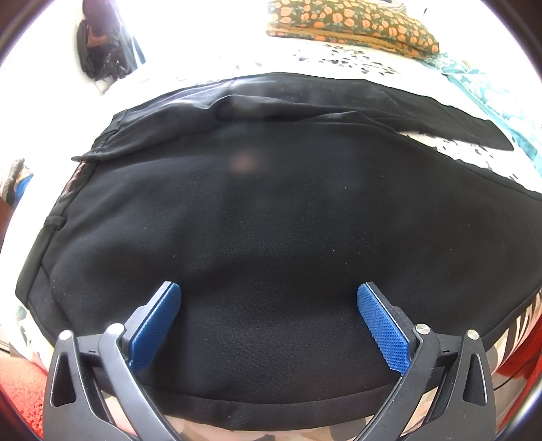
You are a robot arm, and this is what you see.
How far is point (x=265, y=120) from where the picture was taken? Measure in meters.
0.173 meters.
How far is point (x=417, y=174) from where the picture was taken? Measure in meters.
0.141 meters.
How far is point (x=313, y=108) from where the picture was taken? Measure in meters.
0.170 meters.
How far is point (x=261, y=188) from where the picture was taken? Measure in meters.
0.142 meters.
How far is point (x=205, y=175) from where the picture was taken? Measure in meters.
0.150 meters.
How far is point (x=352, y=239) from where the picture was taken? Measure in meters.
0.120 meters.
